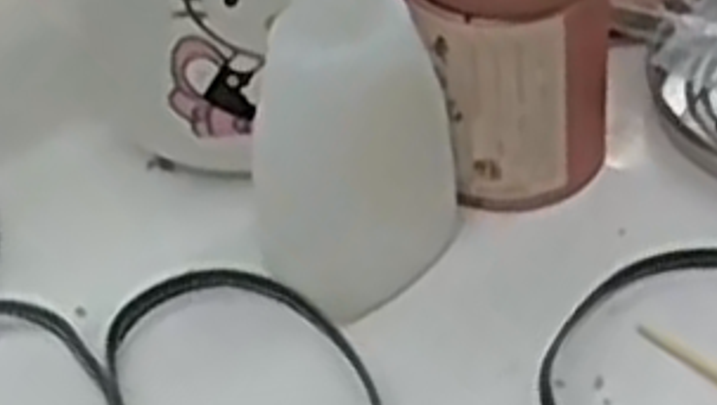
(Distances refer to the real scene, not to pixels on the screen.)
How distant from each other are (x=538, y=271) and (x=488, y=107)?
0.037 m

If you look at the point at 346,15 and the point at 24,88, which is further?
the point at 24,88

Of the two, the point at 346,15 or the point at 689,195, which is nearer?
the point at 346,15

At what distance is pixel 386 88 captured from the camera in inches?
12.62

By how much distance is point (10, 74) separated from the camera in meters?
0.411

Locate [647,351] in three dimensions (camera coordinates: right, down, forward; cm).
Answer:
(5.9, 3.1, 32.8)

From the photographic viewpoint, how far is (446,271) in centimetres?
35.4

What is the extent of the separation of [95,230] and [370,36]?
8.8cm

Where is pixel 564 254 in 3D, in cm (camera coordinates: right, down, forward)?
(4.5, 1.1, 35.2)

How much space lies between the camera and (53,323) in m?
0.346

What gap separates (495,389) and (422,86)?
6.3 cm

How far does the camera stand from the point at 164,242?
359 mm

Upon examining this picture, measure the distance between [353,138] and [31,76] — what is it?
119 mm

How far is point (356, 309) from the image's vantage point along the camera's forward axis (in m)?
0.339

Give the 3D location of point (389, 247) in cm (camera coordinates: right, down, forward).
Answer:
(0.6, 0.9, 33.6)

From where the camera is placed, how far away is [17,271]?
0.361m

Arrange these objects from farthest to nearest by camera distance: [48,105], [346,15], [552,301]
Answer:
[48,105], [552,301], [346,15]

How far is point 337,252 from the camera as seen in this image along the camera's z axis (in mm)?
333

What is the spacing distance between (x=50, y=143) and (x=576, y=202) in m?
0.124

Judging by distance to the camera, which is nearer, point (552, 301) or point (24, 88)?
point (552, 301)

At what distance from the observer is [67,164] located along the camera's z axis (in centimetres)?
38.5

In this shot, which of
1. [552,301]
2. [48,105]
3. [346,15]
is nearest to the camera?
[346,15]

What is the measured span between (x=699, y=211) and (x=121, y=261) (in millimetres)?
127
